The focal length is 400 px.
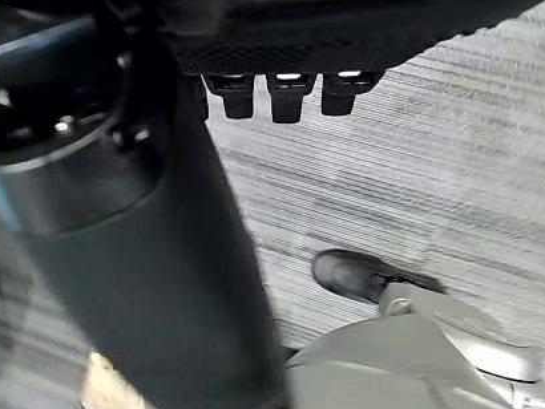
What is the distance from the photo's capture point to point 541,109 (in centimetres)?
54.6

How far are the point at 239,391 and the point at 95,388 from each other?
29.40 inches

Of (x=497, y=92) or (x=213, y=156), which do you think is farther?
(x=497, y=92)

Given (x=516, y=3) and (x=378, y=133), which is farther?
(x=378, y=133)

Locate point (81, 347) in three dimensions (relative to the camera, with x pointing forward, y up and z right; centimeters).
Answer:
(69.5, -25.0, -33.5)

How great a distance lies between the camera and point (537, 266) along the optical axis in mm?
577

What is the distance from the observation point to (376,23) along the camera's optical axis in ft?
0.208

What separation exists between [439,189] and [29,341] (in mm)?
733

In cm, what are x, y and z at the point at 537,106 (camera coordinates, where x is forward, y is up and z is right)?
(54.6, 13.0, 35.2)

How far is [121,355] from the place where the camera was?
67 mm

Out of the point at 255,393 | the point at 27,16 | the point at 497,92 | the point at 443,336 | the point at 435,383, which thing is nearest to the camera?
the point at 27,16

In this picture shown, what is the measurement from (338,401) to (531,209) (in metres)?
0.536

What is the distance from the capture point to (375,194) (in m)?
0.594

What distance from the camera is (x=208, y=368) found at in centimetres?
7.3

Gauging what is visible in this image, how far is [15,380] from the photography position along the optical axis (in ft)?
2.360

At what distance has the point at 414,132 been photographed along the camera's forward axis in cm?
57.6

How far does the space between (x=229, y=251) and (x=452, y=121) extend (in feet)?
1.884

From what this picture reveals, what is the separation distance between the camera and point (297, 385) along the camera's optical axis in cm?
15.5

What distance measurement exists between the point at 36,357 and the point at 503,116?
2.782 ft

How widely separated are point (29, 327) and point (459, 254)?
72.4 centimetres

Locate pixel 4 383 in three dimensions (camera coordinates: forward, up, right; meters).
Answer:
(0.723, -0.327, -0.491)

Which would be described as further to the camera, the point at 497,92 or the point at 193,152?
the point at 497,92

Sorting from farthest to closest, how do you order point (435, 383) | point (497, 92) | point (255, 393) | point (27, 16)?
point (497, 92) → point (435, 383) → point (255, 393) → point (27, 16)
